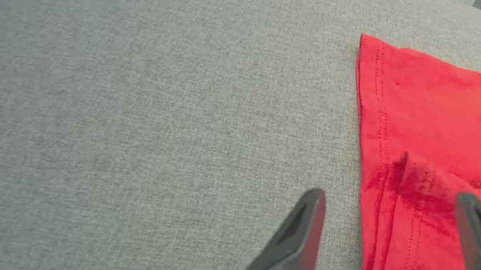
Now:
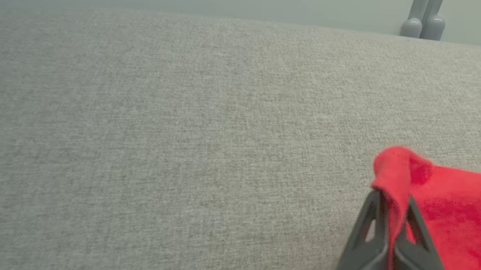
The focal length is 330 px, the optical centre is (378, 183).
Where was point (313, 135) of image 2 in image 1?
[398, 25]
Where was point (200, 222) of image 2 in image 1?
[333, 39]
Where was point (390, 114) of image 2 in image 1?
[446, 32]
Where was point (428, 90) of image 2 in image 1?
[475, 29]
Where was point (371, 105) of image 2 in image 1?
[435, 24]
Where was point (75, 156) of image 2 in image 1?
out of view
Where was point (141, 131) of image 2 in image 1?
out of view
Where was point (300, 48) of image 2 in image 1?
out of view
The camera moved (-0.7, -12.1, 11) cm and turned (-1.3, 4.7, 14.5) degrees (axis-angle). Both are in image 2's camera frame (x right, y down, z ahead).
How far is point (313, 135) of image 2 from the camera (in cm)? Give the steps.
Same point in image 1: (398, 25)
Lens distortion: small
With the camera's turn undone = (398, 25) rotated by (1.3, -4.7, -14.5) degrees = (330, 19)
Shift in y = 19 - 135 = -116 px
Pixels from centre = 19 - 183 = -164 px
Depth = (focal length · move down - pixels from centre · move ahead) / shift = (330 · (-12.1) - (-164) · 11) / (-116) = (-3993 - (-1804)) / (-116) = -2189 / (-116) = 18.9 cm
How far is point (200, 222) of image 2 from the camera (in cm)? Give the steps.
Same point in image 1: (333, 39)
Lens distortion: small
With the camera's turn undone = (333, 39) rotated by (1.3, -4.7, -14.5) degrees = (268, 47)
Shift in y = 47 - 222 = -175 px
Pixels from centre = 47 - 183 = -136 px
Depth = (focal length · move down - pixels from centre · move ahead) / shift = (330 · (-12.1) - (-136) · 11) / (-175) = (-3993 - (-1496)) / (-175) = -2497 / (-175) = 14.3 cm
